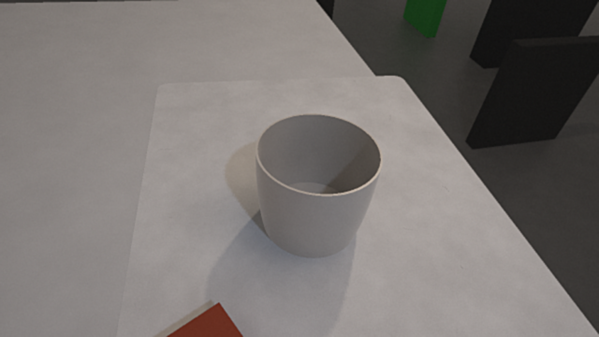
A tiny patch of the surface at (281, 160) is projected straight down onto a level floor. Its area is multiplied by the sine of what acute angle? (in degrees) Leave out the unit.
4
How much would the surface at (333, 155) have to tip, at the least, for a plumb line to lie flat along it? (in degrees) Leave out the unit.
4
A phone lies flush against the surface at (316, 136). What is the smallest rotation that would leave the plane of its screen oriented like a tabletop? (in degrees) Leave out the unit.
89
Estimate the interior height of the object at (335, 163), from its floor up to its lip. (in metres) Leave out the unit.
0.076
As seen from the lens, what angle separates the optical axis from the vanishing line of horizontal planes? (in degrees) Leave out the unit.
42
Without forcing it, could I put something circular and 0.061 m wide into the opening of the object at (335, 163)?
yes
